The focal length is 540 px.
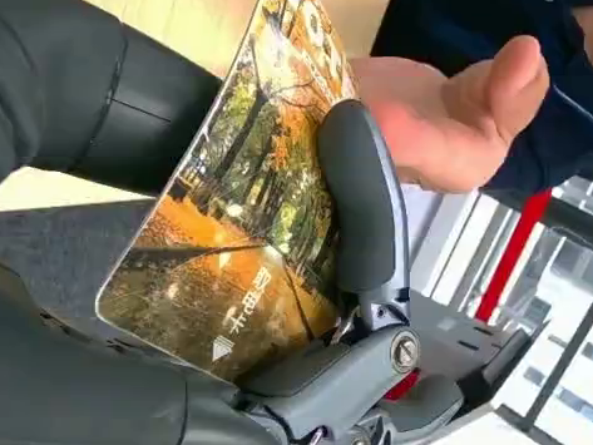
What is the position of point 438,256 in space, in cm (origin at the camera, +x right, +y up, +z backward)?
(90.8, -21.5, -339.0)

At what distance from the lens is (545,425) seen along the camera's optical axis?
3181 millimetres

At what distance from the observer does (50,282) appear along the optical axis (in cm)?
143.9

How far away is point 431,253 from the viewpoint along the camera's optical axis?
338.5 centimetres

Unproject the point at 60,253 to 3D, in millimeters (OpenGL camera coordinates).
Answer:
(-570, -75, -1406)

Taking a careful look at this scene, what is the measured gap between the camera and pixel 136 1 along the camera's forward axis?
387 millimetres

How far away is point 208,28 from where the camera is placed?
0.444m

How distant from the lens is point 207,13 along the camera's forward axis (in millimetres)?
436

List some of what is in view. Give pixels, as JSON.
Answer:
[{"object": "card", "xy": [236, 191]}]

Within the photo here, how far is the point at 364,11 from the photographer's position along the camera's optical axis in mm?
585

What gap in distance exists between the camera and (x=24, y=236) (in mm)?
1304
